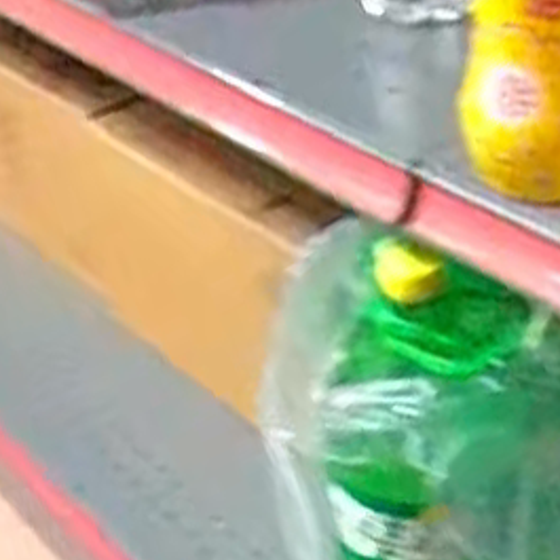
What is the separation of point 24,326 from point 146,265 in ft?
0.973

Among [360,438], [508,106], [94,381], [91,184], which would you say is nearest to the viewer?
[508,106]

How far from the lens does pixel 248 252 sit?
1.219 metres

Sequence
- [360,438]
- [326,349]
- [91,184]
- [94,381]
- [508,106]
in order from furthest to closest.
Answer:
[94,381], [91,184], [326,349], [360,438], [508,106]

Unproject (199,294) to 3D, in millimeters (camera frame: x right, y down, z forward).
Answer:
(-82, 15, 1311)

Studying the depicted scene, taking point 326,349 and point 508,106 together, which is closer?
point 508,106

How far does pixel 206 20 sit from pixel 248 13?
0.085 ft

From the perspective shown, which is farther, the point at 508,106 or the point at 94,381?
the point at 94,381

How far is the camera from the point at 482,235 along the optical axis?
557 mm

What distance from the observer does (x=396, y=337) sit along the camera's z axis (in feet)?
2.164

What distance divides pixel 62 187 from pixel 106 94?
0.739 ft

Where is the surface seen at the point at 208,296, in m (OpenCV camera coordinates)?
(-0.073, 0.017, 1.299)

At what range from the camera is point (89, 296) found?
1457 millimetres

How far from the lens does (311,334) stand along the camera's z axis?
2.457 feet

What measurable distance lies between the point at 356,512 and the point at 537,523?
92 mm

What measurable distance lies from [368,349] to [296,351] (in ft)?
0.271

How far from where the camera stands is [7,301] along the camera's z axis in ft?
5.104

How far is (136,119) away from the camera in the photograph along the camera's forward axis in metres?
1.151

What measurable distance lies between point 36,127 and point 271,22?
52.5 centimetres

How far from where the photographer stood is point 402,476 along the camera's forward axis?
0.599 meters

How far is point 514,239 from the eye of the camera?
0.549m

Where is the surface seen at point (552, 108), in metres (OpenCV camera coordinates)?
(0.107, -0.067, 0.510)

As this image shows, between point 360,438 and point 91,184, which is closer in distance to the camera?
point 360,438
